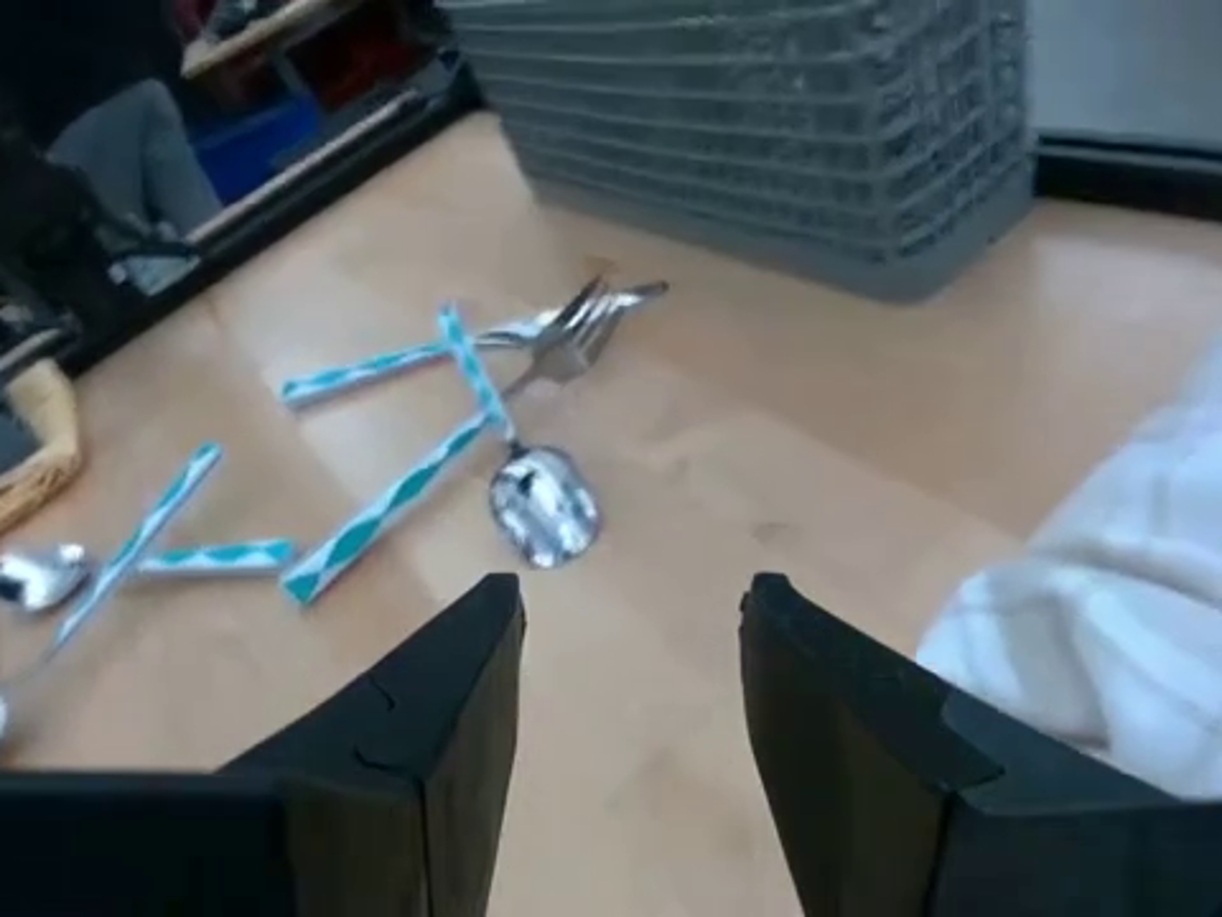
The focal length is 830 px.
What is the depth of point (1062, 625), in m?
0.177
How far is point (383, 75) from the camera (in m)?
3.526
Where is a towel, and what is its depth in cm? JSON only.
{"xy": [1164, 638], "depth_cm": 16.2}
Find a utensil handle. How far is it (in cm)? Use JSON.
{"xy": [314, 571], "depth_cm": 34.1}
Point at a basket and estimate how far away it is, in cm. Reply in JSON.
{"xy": [795, 131], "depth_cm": 30.9}
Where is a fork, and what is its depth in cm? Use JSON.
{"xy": [576, 340], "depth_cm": 40.9}
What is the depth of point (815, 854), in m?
0.082
